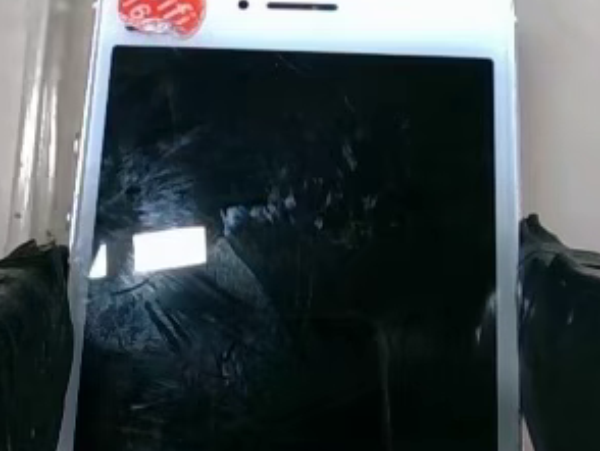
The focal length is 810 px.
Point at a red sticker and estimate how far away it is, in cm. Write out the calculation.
Pixel: (162, 1)
Opposite edges: (119, 3), (205, 3)
Size in pixels = 205 - 119 = 86 px
Physical size ~ 1.1 cm
Depth = focal length * physical size / size in pixels = 810 * 1.1 / 86 = 10.4 cm
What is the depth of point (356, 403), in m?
0.093
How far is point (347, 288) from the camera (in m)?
0.096
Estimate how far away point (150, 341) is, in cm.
9.5
